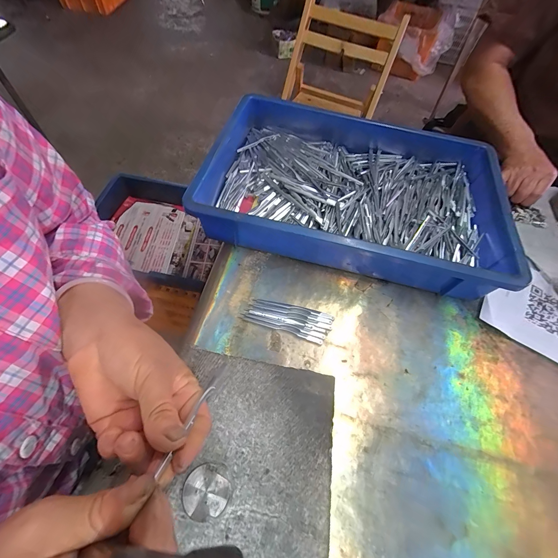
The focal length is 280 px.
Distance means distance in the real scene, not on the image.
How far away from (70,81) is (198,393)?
2361mm

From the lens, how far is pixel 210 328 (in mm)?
347

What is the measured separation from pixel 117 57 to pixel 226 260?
2099 mm

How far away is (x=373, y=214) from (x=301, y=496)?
35.4 cm

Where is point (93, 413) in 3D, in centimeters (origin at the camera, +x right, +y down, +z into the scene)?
(-13.5, 9.8, 20.2)

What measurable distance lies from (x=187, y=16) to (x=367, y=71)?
1.28 meters

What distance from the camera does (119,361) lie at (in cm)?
20.1

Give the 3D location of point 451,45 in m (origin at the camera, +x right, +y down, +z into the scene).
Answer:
(1.162, -1.573, 1.866)

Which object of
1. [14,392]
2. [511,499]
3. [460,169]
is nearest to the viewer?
[14,392]

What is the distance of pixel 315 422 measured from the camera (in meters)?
0.25

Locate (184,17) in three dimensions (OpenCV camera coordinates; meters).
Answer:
(-0.636, -1.768, 1.871)

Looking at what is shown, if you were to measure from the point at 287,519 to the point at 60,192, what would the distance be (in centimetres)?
35.9

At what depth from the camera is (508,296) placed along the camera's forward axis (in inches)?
15.62

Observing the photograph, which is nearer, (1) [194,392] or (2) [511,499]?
(1) [194,392]

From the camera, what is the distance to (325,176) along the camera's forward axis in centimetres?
46.1

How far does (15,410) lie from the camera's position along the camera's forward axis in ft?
0.65

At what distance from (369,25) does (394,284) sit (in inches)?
40.48

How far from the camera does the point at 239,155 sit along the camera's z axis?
0.47 m

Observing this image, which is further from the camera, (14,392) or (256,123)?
(256,123)

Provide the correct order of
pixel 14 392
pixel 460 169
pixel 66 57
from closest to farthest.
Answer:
pixel 14 392, pixel 460 169, pixel 66 57

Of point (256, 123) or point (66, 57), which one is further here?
point (66, 57)

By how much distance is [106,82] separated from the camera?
1.71m

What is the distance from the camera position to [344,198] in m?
0.43
